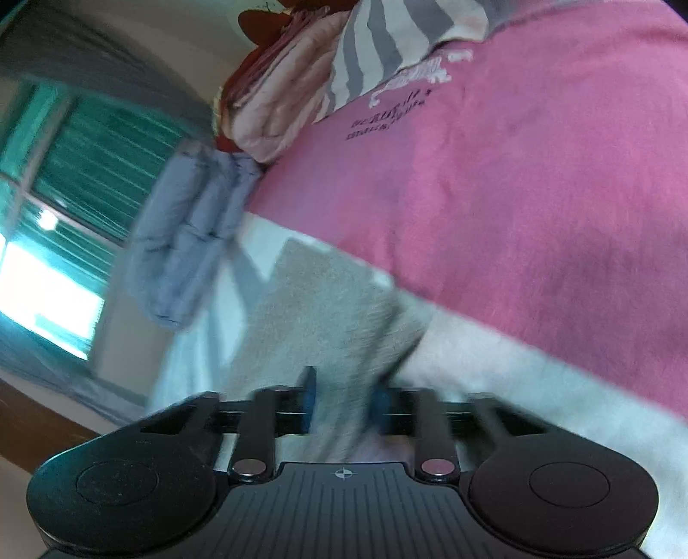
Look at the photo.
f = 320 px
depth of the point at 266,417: 7.6 centimetres.
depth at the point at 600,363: 6.2 centimetres.
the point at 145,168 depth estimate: 252.0 centimetres.
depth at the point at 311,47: 65.2 centimetres.
